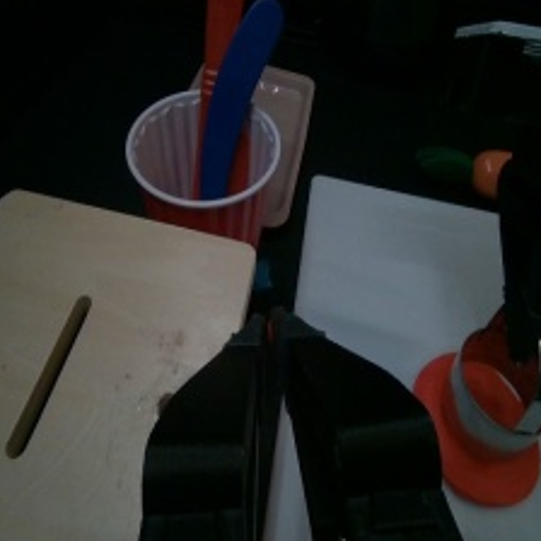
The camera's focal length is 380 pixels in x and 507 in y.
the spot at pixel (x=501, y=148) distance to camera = 18 inches
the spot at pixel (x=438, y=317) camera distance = 13 inches
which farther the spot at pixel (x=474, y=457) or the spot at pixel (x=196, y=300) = the spot at pixel (x=474, y=457)
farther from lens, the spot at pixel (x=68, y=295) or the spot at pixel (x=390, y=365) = the spot at pixel (x=390, y=365)
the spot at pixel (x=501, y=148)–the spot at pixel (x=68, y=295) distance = 18 inches
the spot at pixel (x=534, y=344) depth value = 8 inches
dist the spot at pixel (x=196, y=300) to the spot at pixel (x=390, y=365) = 7 inches
